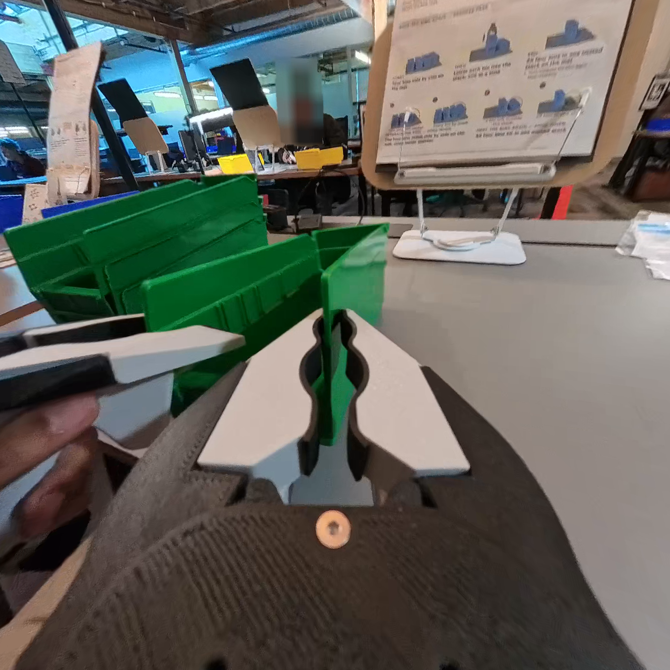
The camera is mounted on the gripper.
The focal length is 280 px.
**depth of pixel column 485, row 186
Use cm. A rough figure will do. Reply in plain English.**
Maybe 41 centimetres.

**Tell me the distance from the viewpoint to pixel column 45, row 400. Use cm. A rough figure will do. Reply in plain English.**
I'd say 11 centimetres.

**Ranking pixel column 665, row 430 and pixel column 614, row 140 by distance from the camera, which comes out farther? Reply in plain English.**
I think pixel column 614, row 140.

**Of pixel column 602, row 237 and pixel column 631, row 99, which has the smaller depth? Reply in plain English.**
Pixel column 631, row 99, I think.

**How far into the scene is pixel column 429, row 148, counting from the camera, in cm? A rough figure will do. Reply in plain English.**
Pixel column 429, row 148 sits about 42 centimetres away.

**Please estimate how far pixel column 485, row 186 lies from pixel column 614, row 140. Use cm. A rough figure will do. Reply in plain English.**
About 14 centimetres, straight-line.

